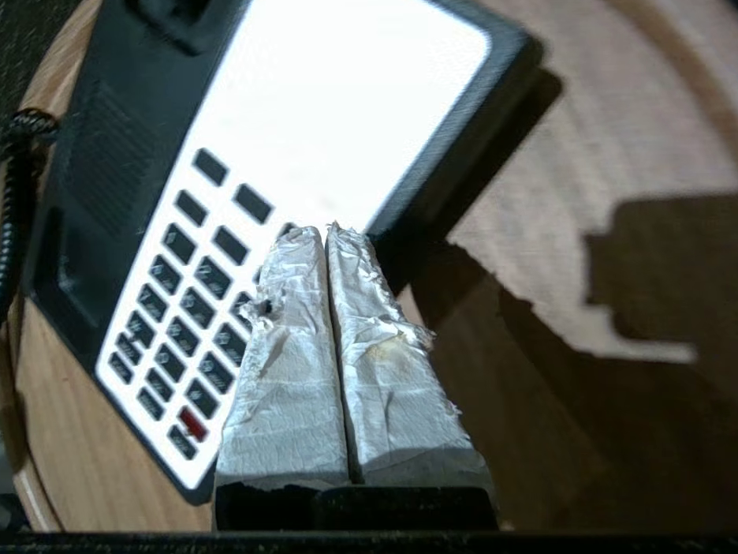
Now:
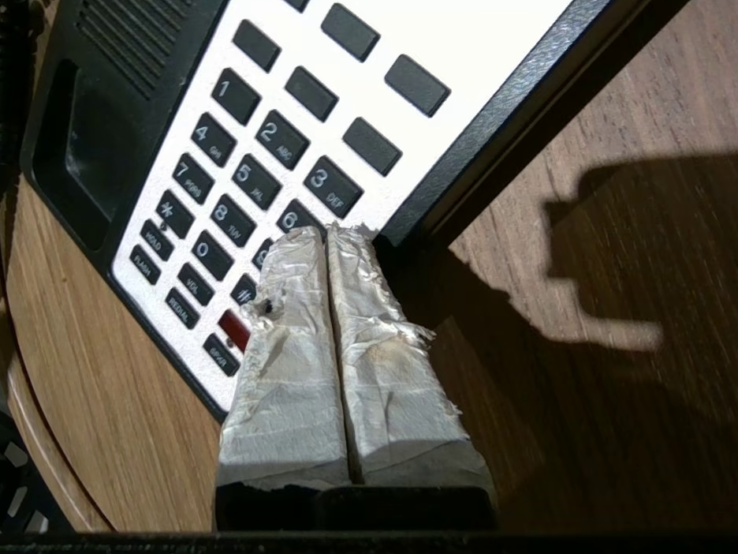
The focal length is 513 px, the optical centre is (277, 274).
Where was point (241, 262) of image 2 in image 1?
[192, 366]
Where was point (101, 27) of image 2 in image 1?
[80, 184]
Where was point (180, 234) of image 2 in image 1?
[146, 345]
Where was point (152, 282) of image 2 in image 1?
[127, 382]
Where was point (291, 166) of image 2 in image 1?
[222, 294]
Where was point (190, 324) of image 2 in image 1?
[157, 417]
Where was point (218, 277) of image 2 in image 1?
[175, 379]
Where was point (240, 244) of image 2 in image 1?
[191, 353]
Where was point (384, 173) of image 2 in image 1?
hidden
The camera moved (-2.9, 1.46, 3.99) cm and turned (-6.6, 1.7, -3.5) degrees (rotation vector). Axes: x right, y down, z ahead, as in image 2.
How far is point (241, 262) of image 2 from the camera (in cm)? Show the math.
Same point in image 1: (192, 366)
Lens distortion: small
With the camera's turn undone = (192, 366) rotated by (6.6, -1.7, 3.5) degrees = (174, 301)
Parallax in x = 174 - 241 = -67 px
Pixels from centre = 174 - 277 = -103 px
Depth = (focal length * move right - pixels from centre * move ahead) / parallax = (513 * (-2.9) - (-103) * 3.99) / (-67) = (-1487.7 - (-410.97)) / (-67) = -1076.73 / (-67) = 16.1 cm
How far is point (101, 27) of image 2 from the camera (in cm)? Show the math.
Same point in image 1: (80, 184)
Lens distortion: small
With the camera's turn undone = (80, 184) rotated by (6.6, -1.7, 3.5) degrees = (64, 107)
Parallax in y = 107 - 27 = 80 px
Pixels from centre = 107 - 274 = -167 px
Depth = (focal length * move down - pixels from centre * move ahead) / parallax = (513 * 1.46 - (-167) * 3.99) / 80 = (748.98 - (-666.33)) / 80 = 1415.31 / 80 = 17.7 cm
